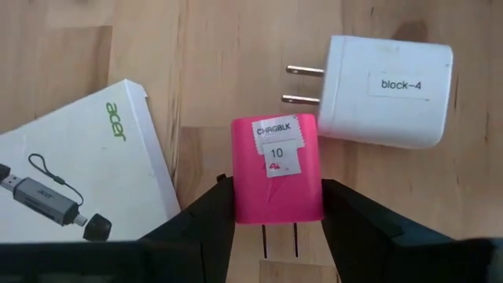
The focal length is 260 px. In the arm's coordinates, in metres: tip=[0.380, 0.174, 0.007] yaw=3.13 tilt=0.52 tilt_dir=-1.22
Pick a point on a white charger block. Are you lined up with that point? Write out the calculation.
White charger block: pixel (387, 86)
Spot straight below the gripper: (280, 186)
Gap right in the image ≈ 0.041 m
Gap up in the image ≈ 0.037 m
Image right, in the arm's axes = (cos(yaw), sin(yaw)) = (cos(3.13), sin(3.13)) = (-1.000, 0.012)
Image up, in the arm's axes = (-sin(yaw), cos(yaw)) = (-0.012, -1.000)
Move = gap right * image right + gap up * image up = 0.041 * (-1.000, 0.012) + 0.037 * (-0.012, -1.000) = (-0.041, -0.037) m
Target = tip + move = (0.380, 0.174) + (-0.041, -0.037) = (0.339, 0.137) m
Distance to move = sqrt((-0.041)^2 + (-0.037)^2) = 0.055 m
Lined up (within 0.02 m)? 0.055 >= 0.02, so no
